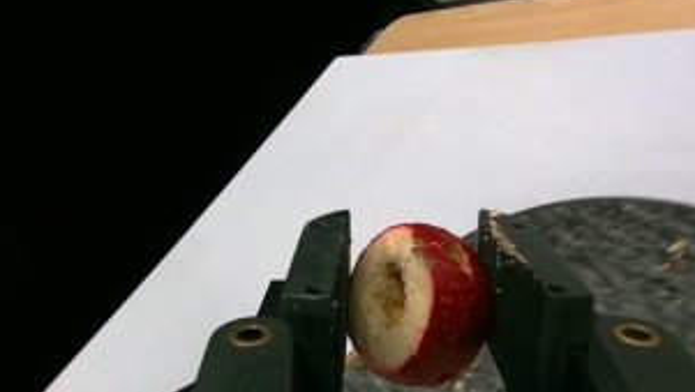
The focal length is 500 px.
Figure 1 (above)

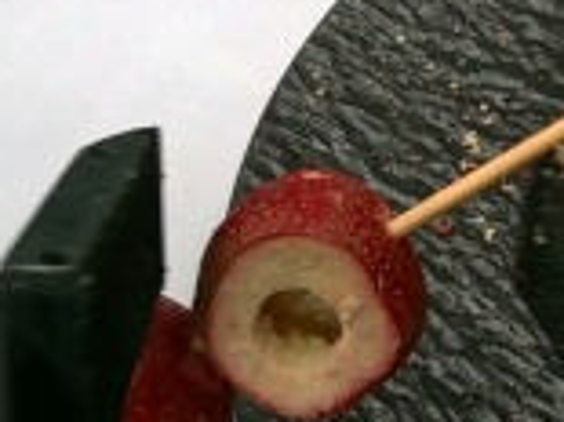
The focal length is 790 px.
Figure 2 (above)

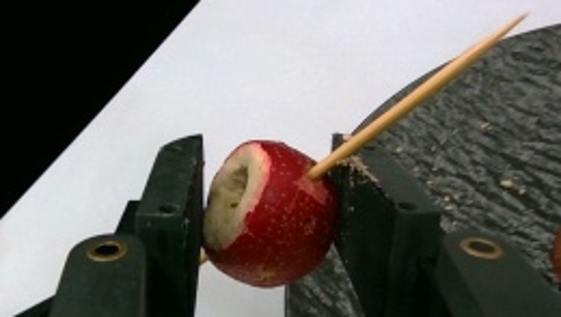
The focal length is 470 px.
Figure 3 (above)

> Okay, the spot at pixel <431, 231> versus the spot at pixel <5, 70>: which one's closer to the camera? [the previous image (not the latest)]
the spot at pixel <431, 231>
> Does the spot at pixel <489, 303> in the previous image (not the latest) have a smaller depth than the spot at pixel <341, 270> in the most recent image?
yes
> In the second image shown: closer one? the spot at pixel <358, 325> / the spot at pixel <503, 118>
the spot at pixel <358, 325>
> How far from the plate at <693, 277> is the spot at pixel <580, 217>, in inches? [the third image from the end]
2.1 inches
